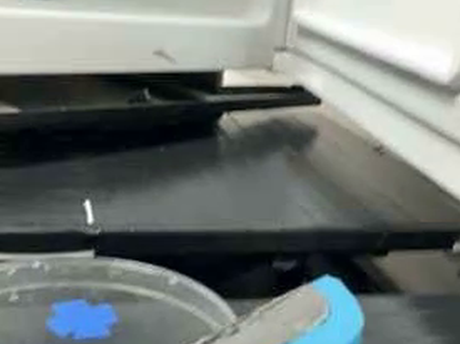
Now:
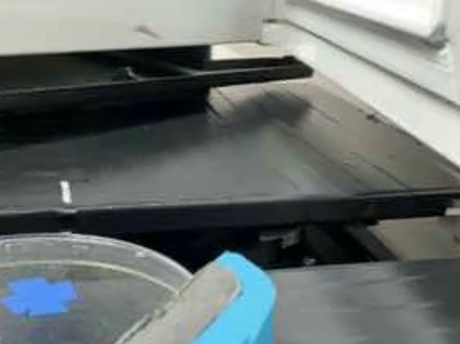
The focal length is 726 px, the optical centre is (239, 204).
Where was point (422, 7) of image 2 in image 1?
[441, 54]
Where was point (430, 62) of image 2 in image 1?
[447, 107]
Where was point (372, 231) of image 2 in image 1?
[377, 262]
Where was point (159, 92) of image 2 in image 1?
[175, 116]
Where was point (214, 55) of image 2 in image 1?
[226, 81]
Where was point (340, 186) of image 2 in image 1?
[352, 217]
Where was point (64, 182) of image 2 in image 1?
[87, 202]
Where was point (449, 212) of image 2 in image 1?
[456, 248]
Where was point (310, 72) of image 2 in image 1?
[318, 102]
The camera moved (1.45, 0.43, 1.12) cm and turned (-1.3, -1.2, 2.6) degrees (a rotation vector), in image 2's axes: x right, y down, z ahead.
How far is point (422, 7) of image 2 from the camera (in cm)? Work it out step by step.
In image 1: (441, 54)
Lens distortion: small
Corrected for the turn = (441, 54) rotated by (1.3, 1.2, -2.6) degrees = (451, 26)
Disparity in x = 451 - 422 = 29 px
Pixels from centre = 451 - 239 = 212 px
Depth = (focal length * move right - pixels from centre * move ahead) / disparity = (726 * 1.45 - 212 * 1.12) / 29 = (1052.7 - 237.44) / 29 = 815.26 / 29 = 28.1 cm
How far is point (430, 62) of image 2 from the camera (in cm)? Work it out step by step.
In image 1: (447, 107)
Lens distortion: small
Corrected for the turn = (447, 107) rotated by (1.3, 1.2, -2.6) degrees = (459, 80)
Disparity in x = 459 - 430 = 29 px
Pixels from centre = 459 - 239 = 220 px
Depth = (focal length * move right - pixels from centre * move ahead) / disparity = (726 * 1.45 - 220 * 1.12) / 29 = (1052.7 - 246.4) / 29 = 806.3 / 29 = 27.8 cm
